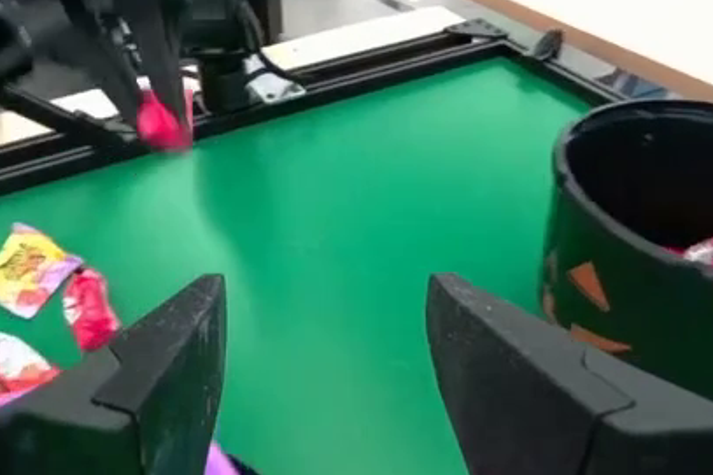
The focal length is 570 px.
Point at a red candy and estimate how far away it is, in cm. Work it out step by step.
Pixel: (91, 319)
Opposite edges: (65, 317), (108, 302)
Span in the image = sqrt((108 - 65)**2 + (317 - 302)**2) = 46 px
True span ~ 3.4 cm
Depth = focal length * true span / span in the image = 570 * 3.4 / 46 = 42.1 cm
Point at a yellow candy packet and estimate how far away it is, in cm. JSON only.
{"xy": [25, 272], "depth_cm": 48.1}
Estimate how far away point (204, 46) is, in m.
0.596
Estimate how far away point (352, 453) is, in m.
0.341
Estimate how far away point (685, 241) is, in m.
0.403
